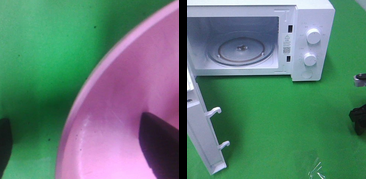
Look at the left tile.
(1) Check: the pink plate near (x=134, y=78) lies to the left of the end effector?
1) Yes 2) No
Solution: 2) No
